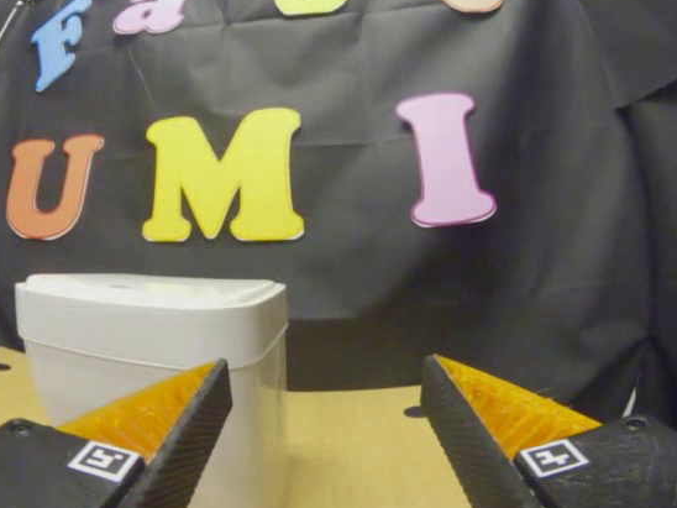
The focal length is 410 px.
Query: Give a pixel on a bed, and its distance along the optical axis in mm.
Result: This photo doesn't show any bed.
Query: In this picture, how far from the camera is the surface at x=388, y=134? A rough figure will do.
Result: I'd estimate 731 millimetres.
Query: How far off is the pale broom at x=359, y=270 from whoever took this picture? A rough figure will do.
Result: The camera can't see the pale broom from here.
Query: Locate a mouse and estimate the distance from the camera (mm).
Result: I can't find the mouse in this picture.
